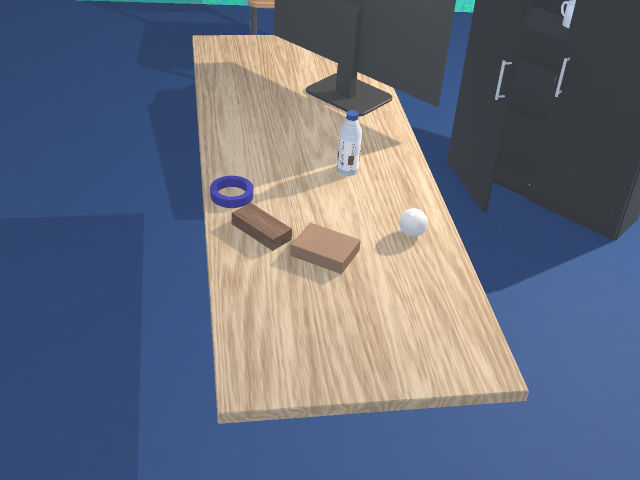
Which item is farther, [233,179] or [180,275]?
[180,275]

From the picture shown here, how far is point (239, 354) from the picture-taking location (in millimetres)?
1678

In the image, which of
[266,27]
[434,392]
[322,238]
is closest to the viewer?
[434,392]

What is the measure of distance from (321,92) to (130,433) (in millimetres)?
1127

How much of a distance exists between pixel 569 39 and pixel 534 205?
704 millimetres

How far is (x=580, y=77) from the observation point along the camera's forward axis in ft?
10.144

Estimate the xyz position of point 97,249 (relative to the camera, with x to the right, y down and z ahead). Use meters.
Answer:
(-0.798, 0.034, 3.078)

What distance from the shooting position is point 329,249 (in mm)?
1904

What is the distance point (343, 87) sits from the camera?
2507 millimetres

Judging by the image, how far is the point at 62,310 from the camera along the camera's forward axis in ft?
9.246

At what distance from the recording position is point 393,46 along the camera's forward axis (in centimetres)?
235.0

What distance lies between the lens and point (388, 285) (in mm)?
1869

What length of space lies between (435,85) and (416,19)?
0.182m

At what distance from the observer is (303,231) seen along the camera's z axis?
195.0 centimetres

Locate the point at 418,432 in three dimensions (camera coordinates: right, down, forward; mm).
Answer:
(287, 561, 2499)

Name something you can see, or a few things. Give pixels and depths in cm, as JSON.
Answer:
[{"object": "block", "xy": [261, 226], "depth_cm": 195.6}, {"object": "bottle", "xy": [349, 145], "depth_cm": 214.7}]

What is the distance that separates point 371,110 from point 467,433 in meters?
0.980

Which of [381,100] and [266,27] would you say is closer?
[381,100]
